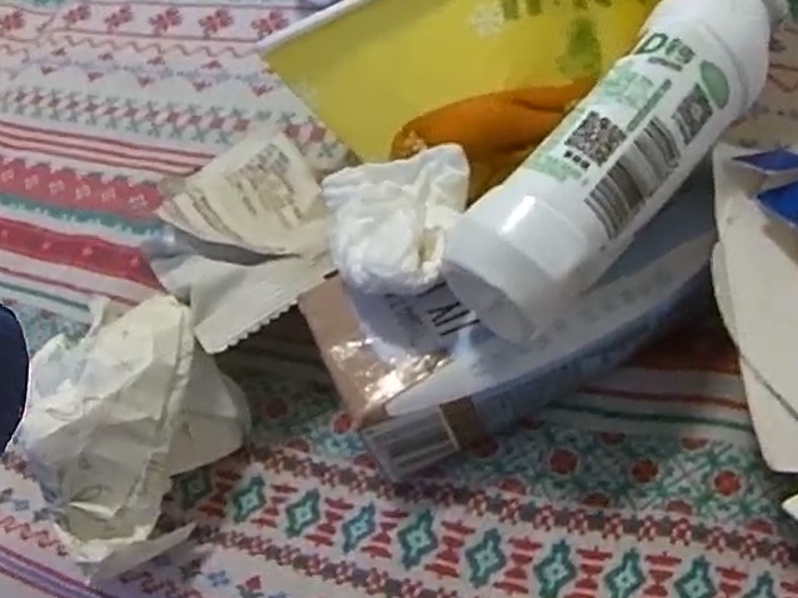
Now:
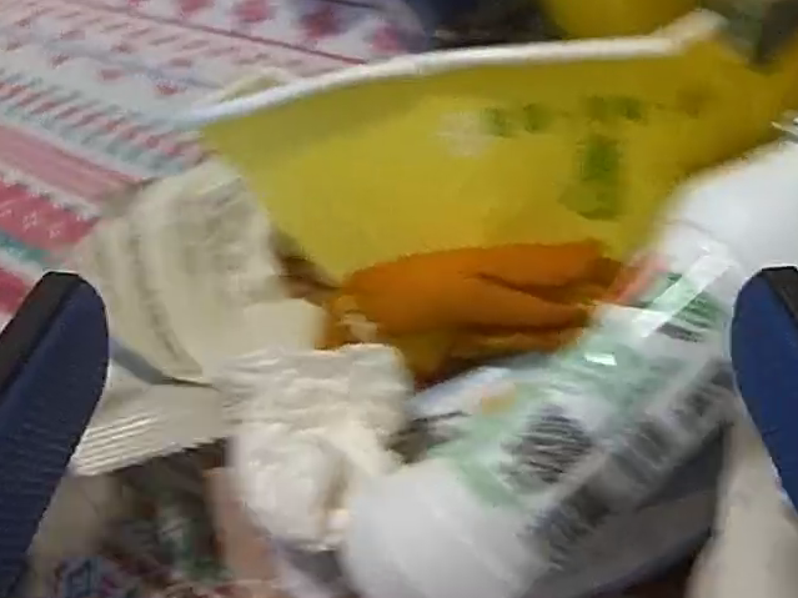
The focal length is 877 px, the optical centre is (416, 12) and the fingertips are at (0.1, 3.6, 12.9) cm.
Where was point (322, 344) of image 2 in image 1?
[395, 159]
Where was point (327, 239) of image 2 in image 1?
[383, 113]
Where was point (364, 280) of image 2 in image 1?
[419, 123]
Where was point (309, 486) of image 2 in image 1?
[405, 235]
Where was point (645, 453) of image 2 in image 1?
[659, 151]
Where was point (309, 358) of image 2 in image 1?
[386, 169]
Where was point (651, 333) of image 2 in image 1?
[652, 65]
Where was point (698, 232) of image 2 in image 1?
[669, 16]
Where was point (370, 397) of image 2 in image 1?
[439, 185]
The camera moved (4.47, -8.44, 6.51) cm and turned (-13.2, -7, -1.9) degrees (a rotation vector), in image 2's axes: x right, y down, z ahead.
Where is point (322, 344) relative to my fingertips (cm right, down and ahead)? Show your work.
Match in image 1: (395, 159)
Lens distortion: large, but it has little effect on this depth
With the camera's turn undone = (395, 159) rotated by (13.2, 7, 1.9) degrees = (501, -43)
Parallax in y = -43 − 344 = -387 px
Pixels from centre = -43 − 12 = -55 px
Depth = (focal length × move down − pixels from centre × move ahead) ÷ parallax = (877 × (-8.44) − (-55) × 6.51) ÷ (-387) = (-7401.88 − (-358.05)) ÷ (-387) = -7043.83 ÷ (-387) = 18.2 cm
Right of the camera ≈ -2.1 cm
Down from the camera ≈ 7.3 cm
Offset = (right, down, depth) − fingertips = (-2.1, 7.3, 18.2) − (0.1, 3.6, 12.9) = (-2.2, 3.7, 5.3) cm
If I closed now, would that point be between the fingertips? no
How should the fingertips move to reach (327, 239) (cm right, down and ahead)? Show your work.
Match in image 1: (383, 113)
Lens distortion: small
With the camera's turn undone = (383, 113) rotated by (13.2, 7, 1.9) degrees = (491, -90)
Parallax in y = -90 − 239 = -329 px
Pixels from centre = -90 − 12 = -102 px
Depth = (focal length × move down − pixels from centre × move ahead) ÷ parallax = (877 × (-8.44) − (-102) × 6.51) ÷ (-329) = (-7401.88 − (-664.02)) ÷ (-329) = -6737.86 ÷ (-329) = 20.5 cm
Right of the camera ≈ -2.1 cm
Down from the camera ≈ 5.5 cm
Offset = (right, down, depth) − fingertips = (-2.1, 5.5, 20.5) − (0.1, 3.6, 12.9) = (-2.2, 1.9, 7.6) cm
If I closed now, would that point be between the fingertips? no
